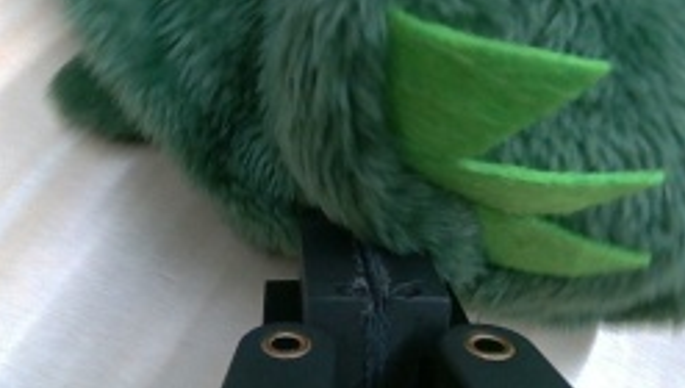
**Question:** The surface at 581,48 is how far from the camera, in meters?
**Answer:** 0.085

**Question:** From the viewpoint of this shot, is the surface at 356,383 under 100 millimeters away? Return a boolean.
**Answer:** true

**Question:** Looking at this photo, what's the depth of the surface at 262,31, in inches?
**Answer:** 3.5

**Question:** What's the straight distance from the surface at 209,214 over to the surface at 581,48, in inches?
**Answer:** 3.1

